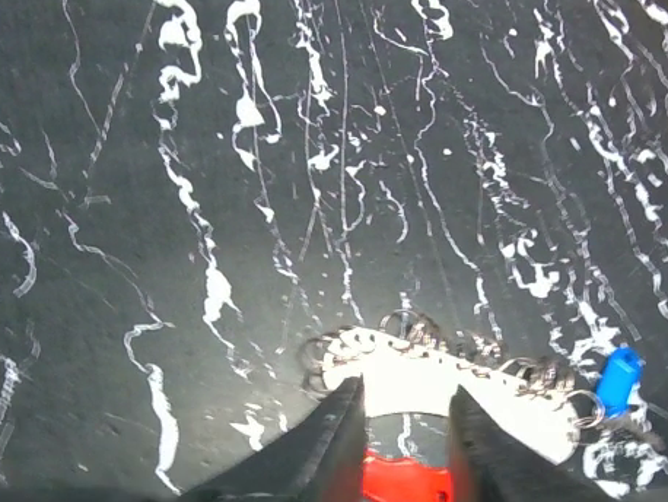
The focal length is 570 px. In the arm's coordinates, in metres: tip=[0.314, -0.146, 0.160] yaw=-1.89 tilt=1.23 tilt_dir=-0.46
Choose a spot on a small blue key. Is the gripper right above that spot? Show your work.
Small blue key: pixel (620, 377)
Where the gripper would land: (301, 448)
Gap right in the picture ≈ 0.191 m
Gap up in the picture ≈ 0.049 m
Picture right, in the arm's axes = (cos(yaw), sin(yaw)) = (cos(-1.89), sin(-1.89)) = (-0.314, -0.949)
Picture up, in the arm's axes = (-sin(yaw), cos(yaw)) = (0.949, -0.314)
Move = gap right × picture right + gap up × picture up = 0.191 × (-0.314, -0.949) + 0.049 × (0.949, -0.314) = (-0.013, -0.197) m
Target = tip + move = (0.314, -0.146) + (-0.013, -0.197) = (0.301, -0.343) m
Length of the move = √((-0.013)² + (-0.197)²) = 0.197 m
Lined up (within 0.02 m)? 0.197 ≥ 0.02, so no
